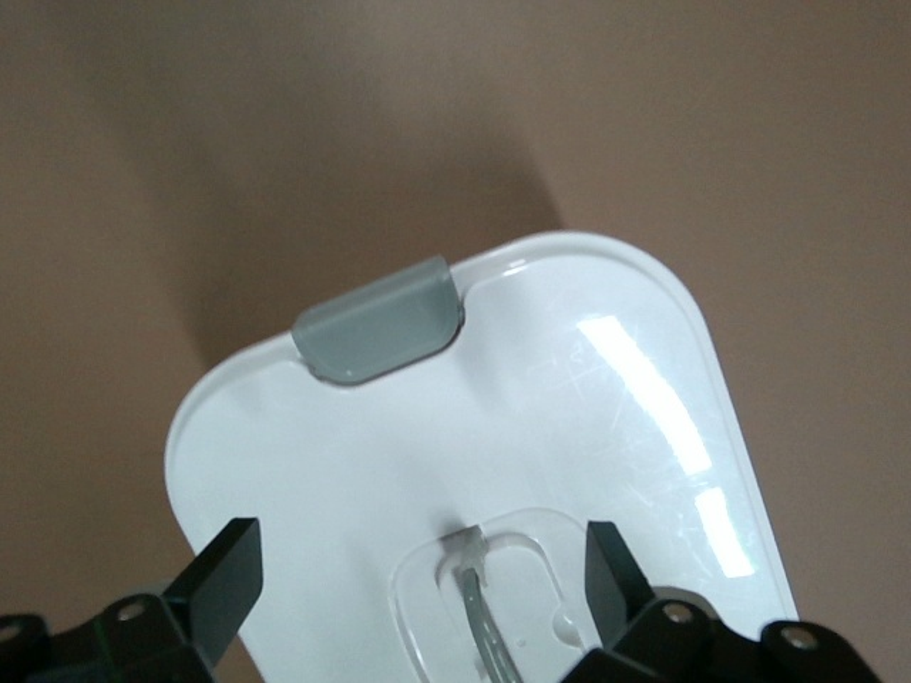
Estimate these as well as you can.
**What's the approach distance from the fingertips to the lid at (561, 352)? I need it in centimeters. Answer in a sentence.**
The along-axis distance from the fingertips to the lid at (561, 352) works out to 8.2 centimeters.

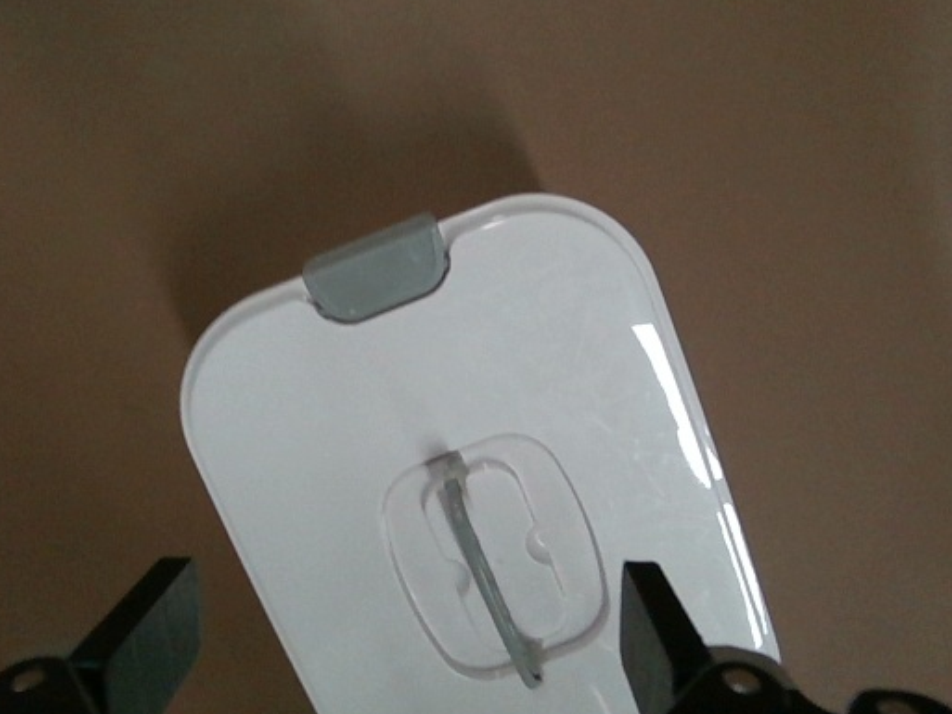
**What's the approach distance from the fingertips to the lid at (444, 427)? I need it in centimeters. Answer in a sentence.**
The along-axis distance from the fingertips to the lid at (444, 427) works out to 17.9 centimeters.

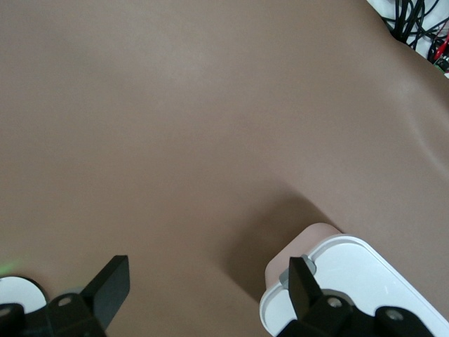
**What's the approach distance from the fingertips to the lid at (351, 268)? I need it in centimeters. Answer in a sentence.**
The along-axis distance from the fingertips to the lid at (351, 268) works out to 29.7 centimeters.

